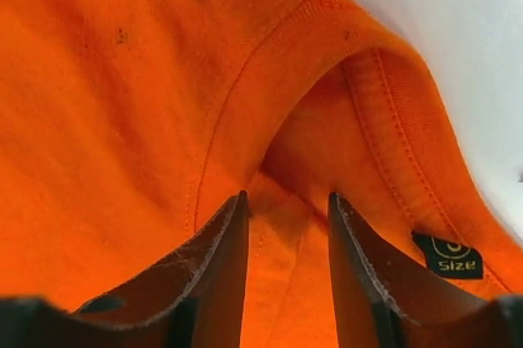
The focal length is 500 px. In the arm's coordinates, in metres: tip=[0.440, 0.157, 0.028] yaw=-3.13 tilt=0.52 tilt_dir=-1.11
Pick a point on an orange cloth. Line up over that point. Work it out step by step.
Orange cloth: at (116, 60)
Going straight down, the gripper lands at: (292, 196)
Error right in the image ≈ -0.055 m
Error up in the image ≈ 0.041 m
Image right, in the arm's axes = (cos(yaw), sin(yaw)) = (cos(-3.13), sin(-3.13)) = (-1.000, -0.012)
Image up, in the arm's axes = (-sin(yaw), cos(yaw)) = (0.012, -1.000)
Move = error right * image right + error up * image up = -0.055 * (-1.000, -0.012) + 0.041 * (0.012, -1.000) = (0.055, -0.040) m
New position = tip + move = (0.440, 0.157) + (0.055, -0.040) = (0.495, 0.117) m
Length of the move = sqrt(0.055^2 + (-0.040)^2) = 0.068 m
Lined up already (within 0.02 m)? 0.068 >= 0.02, so no
